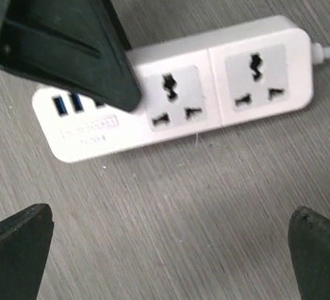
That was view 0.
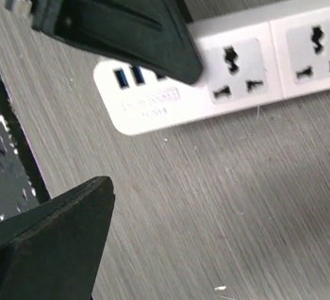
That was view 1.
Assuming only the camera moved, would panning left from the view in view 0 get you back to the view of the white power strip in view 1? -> yes
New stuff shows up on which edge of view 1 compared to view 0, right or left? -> left
